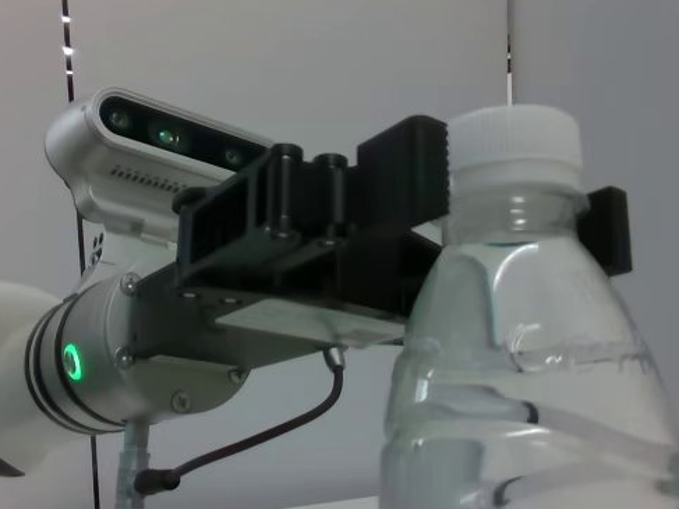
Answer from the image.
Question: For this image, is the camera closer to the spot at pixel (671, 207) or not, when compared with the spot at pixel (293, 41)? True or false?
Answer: True

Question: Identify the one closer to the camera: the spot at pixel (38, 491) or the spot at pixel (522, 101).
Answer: spot at pixel (38, 491)

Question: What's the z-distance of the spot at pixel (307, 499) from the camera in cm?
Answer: 77.8

